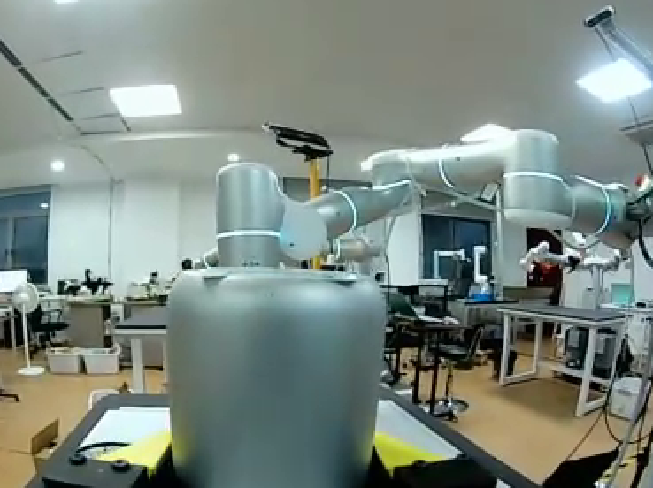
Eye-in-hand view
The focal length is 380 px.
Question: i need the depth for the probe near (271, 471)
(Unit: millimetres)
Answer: 67 millimetres

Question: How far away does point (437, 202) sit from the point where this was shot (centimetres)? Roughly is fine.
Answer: 574 centimetres

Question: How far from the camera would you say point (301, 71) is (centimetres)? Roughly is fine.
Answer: 279 centimetres

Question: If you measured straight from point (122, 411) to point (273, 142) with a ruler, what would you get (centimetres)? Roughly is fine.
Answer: 390 centimetres

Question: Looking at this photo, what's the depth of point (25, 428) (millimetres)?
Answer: 1650 millimetres

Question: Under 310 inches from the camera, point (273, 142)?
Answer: yes

